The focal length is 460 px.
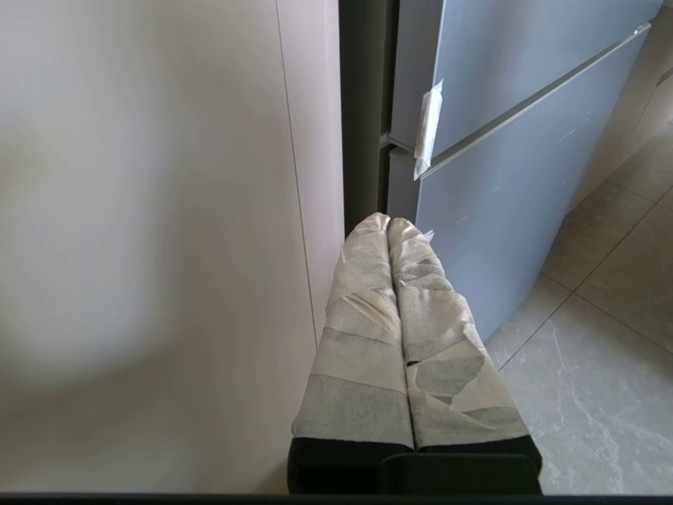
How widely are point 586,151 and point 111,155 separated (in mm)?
875

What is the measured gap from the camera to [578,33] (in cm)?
58.3

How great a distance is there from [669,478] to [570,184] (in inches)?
27.82

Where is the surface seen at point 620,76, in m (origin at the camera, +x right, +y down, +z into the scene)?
(0.497, -0.309, 0.797)

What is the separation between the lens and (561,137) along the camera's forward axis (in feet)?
2.445

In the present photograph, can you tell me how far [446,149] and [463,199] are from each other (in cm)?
11.1

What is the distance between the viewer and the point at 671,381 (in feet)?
3.841

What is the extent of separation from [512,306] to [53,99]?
3.718 feet

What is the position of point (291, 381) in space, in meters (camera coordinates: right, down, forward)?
(-0.074, 0.211, 0.757)

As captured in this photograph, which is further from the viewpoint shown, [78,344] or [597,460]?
[597,460]

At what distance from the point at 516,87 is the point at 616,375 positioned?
0.977 meters

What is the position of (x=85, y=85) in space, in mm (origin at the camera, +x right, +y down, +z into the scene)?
(-163, -108, 301)

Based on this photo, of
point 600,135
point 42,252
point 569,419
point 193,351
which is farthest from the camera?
point 569,419

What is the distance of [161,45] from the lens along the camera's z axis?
0.319 meters

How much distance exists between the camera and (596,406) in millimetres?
1132

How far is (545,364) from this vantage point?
1.212 metres

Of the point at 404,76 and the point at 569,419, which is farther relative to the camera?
the point at 569,419

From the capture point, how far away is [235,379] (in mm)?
633

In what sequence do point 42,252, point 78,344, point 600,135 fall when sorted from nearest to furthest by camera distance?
point 42,252 → point 78,344 → point 600,135

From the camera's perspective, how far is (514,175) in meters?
0.687

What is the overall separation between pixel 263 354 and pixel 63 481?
0.869 feet

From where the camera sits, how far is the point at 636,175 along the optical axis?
1.714 meters

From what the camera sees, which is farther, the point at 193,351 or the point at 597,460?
the point at 597,460
